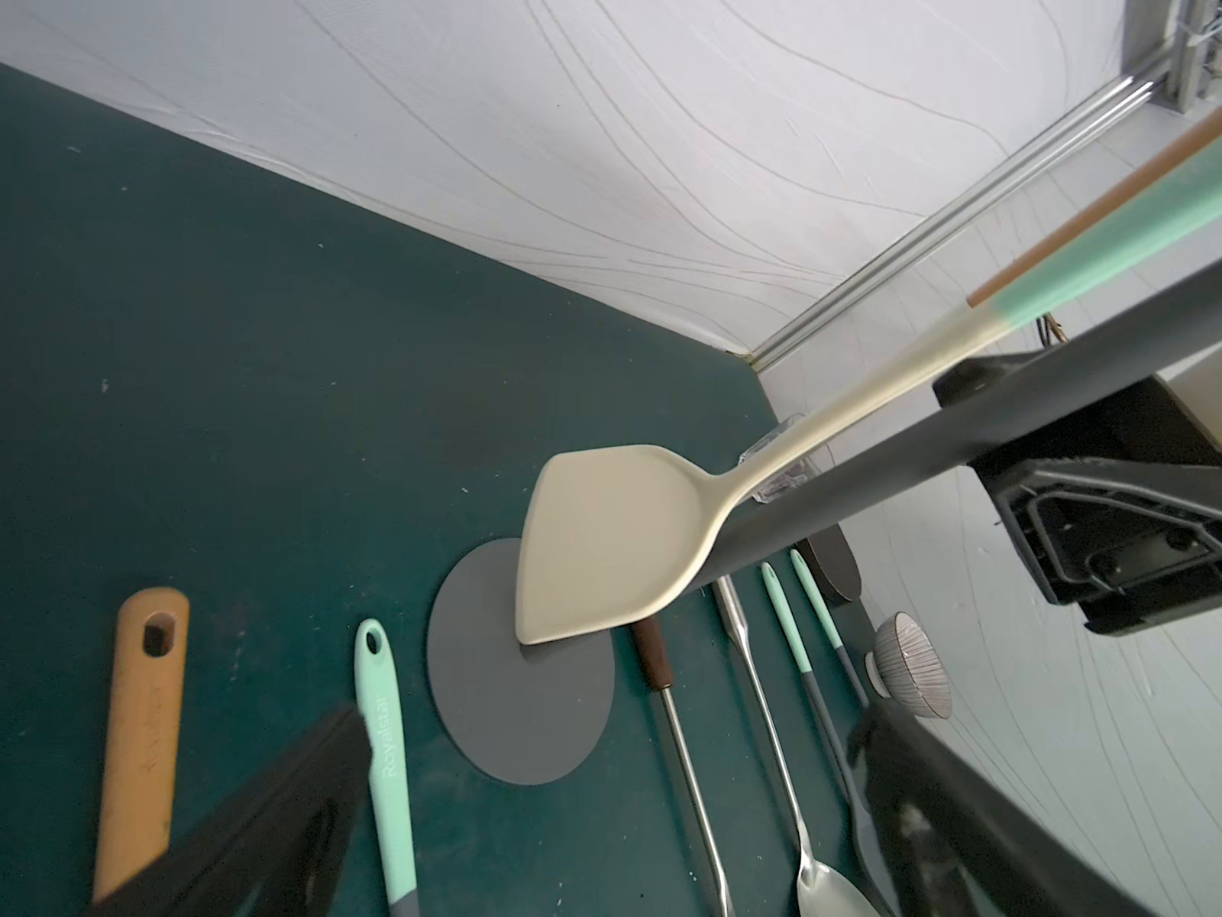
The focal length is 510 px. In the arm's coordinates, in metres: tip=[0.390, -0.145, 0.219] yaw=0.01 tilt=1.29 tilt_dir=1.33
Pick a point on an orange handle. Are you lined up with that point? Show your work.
Orange handle: pixel (152, 628)
Going straight down, the gripper lands at: (286, 844)
Gap right in the picture ≈ -0.077 m
Gap up in the picture ≈ 0.062 m
Picture right, in the arm's axes = (cos(yaw), sin(yaw)) = (cos(0.01), sin(0.01)) = (1.000, 0.010)
Picture up, in the arm's axes = (-sin(yaw), cos(yaw)) = (-0.010, 1.000)
Move = gap right × picture right + gap up × picture up = -0.077 × (1.000, 0.010) + 0.062 × (-0.010, 1.000) = (-0.078, 0.061) m
New position = tip + move = (0.390, -0.145) + (-0.078, 0.061) = (0.312, -0.084) m
Distance to move = √((-0.078)² + 0.061²) = 0.099 m
Lined up (within 0.02 m)? 0.099 ≥ 0.02, so no
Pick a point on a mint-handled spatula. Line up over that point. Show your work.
Mint-handled spatula: pixel (376, 682)
Going straight down, the gripper lands at: (286, 844)
Gap right in the picture ≈ 0.016 m
Gap up in the picture ≈ 0.061 m
Picture right, in the arm's axes = (cos(yaw), sin(yaw)) = (cos(0.01), sin(0.01)) = (1.000, 0.010)
Picture up, in the arm's axes = (-sin(yaw), cos(yaw)) = (-0.010, 1.000)
Move = gap right × picture right + gap up × picture up = 0.016 × (1.000, 0.010) + 0.061 × (-0.010, 1.000) = (0.015, 0.061) m
New position = tip + move = (0.390, -0.145) + (0.015, 0.061) = (0.405, -0.084) m
Distance to move = √(0.015² + 0.061²) = 0.063 m
Already lined up (within 0.02 m)? 0.063 ≥ 0.02, so no
